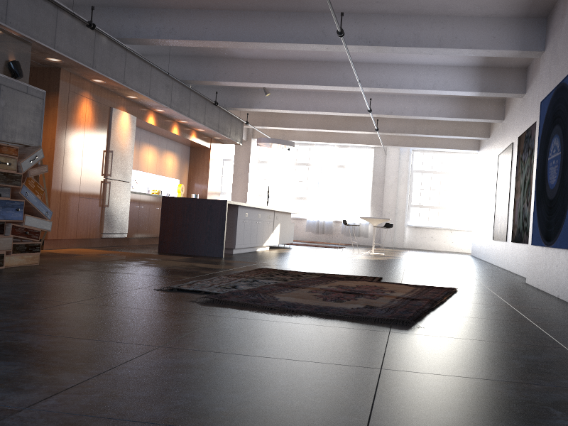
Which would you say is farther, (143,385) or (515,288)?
(515,288)

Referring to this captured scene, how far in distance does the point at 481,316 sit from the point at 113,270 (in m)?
3.99

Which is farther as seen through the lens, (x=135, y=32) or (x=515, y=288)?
(x=135, y=32)

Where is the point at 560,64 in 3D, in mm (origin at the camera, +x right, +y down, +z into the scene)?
(3592, -1927, 7945)

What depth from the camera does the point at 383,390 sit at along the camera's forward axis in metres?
2.57

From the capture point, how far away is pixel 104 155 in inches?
435

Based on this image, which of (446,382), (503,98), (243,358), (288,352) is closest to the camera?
(446,382)

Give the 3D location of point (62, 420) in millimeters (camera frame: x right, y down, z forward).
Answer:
(-685, 644, 2005)

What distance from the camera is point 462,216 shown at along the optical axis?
2333 centimetres

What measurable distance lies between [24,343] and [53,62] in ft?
23.2

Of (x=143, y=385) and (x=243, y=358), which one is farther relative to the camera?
(x=243, y=358)

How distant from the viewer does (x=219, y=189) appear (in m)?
17.4

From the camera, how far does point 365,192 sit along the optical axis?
77.9ft

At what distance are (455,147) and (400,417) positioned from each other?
1926 centimetres

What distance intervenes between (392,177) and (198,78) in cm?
1192

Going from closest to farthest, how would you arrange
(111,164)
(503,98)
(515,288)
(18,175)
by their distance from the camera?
(18,175) < (515,288) < (111,164) < (503,98)

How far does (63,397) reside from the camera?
225cm

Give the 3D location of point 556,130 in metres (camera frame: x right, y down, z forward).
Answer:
(3.50, -1.05, 7.84)

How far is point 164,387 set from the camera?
8.03 feet

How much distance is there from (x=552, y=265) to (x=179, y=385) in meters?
6.38

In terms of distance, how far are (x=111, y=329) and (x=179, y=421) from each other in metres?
1.66

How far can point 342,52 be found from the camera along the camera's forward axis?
12.0m

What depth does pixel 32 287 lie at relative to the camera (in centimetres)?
520
